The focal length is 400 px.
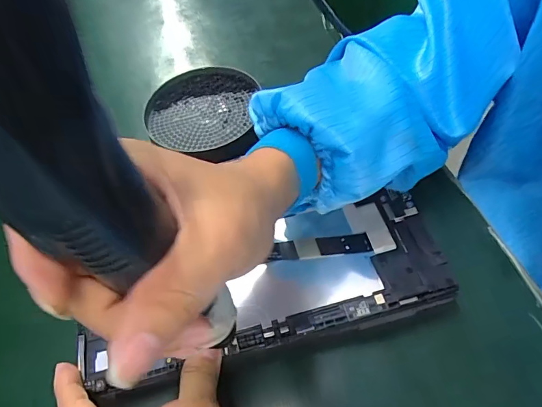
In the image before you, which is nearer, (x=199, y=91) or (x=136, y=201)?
(x=136, y=201)

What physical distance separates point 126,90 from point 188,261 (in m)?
0.385

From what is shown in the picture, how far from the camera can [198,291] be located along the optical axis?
12.9 cm

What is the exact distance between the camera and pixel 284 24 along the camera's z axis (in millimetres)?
441

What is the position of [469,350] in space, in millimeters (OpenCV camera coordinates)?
(122, 91, 251)

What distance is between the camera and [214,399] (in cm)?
19.7

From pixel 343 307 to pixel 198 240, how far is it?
140mm

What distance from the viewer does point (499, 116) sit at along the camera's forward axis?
0.919 ft

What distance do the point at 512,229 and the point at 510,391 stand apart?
140mm

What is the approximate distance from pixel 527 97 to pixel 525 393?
0.183 meters

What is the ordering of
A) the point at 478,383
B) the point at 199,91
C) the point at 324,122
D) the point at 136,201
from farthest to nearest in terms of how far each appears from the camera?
the point at 199,91, the point at 478,383, the point at 324,122, the point at 136,201

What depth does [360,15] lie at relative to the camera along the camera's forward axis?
80.6 cm

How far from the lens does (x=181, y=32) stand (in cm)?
46.1

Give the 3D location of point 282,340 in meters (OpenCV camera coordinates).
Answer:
(0.007, 0.082, 0.241)

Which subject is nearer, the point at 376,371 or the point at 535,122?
the point at 376,371

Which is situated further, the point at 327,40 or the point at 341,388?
the point at 327,40

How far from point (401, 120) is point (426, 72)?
0.072m

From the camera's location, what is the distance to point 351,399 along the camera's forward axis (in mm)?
241

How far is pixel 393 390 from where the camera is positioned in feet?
0.796

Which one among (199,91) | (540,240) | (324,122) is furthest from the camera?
(199,91)

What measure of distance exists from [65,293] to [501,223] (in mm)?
333

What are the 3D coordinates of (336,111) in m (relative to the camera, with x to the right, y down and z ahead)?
(0.033, -0.047, 0.206)

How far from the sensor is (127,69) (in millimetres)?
460
